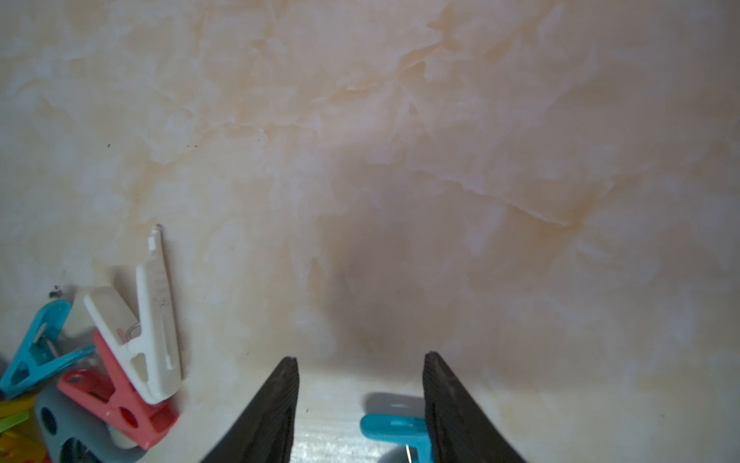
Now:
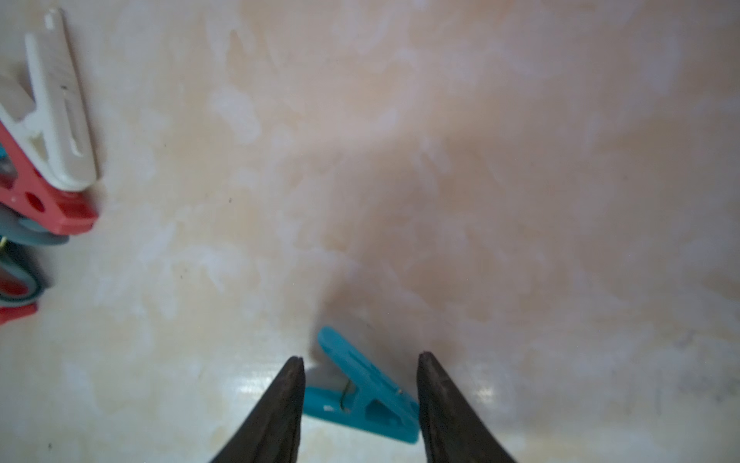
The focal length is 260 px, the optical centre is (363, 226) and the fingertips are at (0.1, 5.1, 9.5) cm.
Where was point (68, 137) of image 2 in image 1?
[164, 355]
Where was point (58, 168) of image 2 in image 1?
[155, 388]
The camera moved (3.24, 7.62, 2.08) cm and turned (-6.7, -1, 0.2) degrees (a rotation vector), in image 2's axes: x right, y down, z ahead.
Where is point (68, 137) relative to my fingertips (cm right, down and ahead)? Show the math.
Match in image 1: (164, 355)
Lens distortion: small, but non-square pixels can throw off triangulation
Depth ≈ 10.9 cm
Right of the camera ≈ -12.4 cm
Down from the camera ≈ -3.5 cm
From the fingertips = (right, down, depth) - fingertips = (-12.4, -3.5, 10.9) - (0.1, 5.1, 9.5) = (-12.5, -8.6, 1.4) cm
Would closing now pinch that exact spot? no
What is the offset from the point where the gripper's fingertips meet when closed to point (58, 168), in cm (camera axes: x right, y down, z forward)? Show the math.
Match in image 1: (155, 388)
Lens distortion: small, but non-square pixels can throw off triangulation
Depth ≈ 10.5 cm
Right of the camera ≈ -12.4 cm
Down from the camera ≈ -2.2 cm
From the fingertips = (right, down, depth) - fingertips = (-12.4, -2.2, 10.5) - (0.1, 5.1, 9.5) = (-12.5, -7.3, 1.0) cm
Would closing now pinch that exact spot? no
